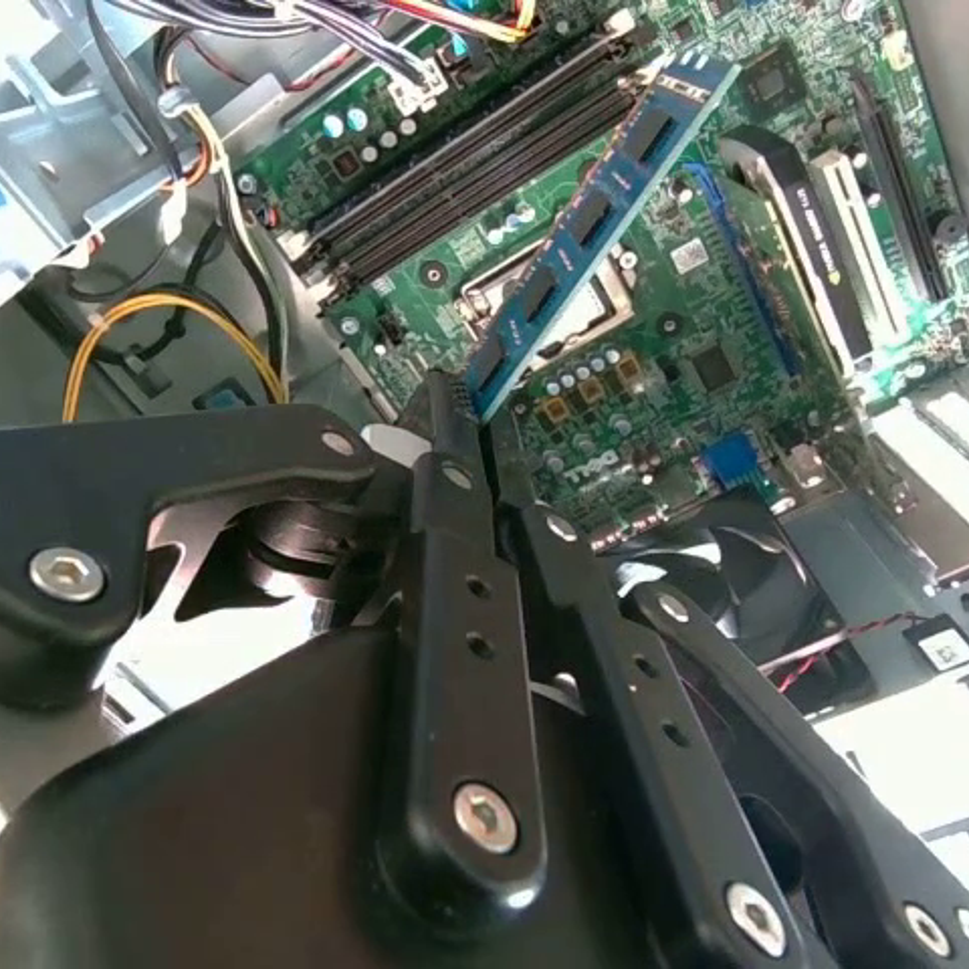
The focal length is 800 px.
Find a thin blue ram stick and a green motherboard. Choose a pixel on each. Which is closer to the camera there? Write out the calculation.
Thin blue ram stick: at (691, 85), depth ≈ 14.1 cm
Green motherboard: at (695, 382), depth ≈ 36.4 cm
Depths: 14.1 < 36.4
Answer: thin blue ram stick
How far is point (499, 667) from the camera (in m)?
0.08
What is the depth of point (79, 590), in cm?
7.4
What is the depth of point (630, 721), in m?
0.08
